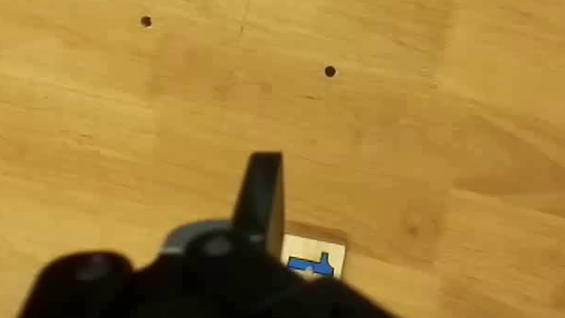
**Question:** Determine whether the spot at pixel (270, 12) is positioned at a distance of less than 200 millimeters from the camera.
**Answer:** No.

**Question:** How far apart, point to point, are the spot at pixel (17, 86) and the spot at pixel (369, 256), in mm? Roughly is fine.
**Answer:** 335

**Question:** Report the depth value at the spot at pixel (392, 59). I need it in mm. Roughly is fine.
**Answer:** 551

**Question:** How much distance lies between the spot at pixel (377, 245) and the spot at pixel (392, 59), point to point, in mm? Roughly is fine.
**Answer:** 157

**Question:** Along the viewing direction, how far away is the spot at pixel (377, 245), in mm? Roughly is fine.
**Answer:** 581

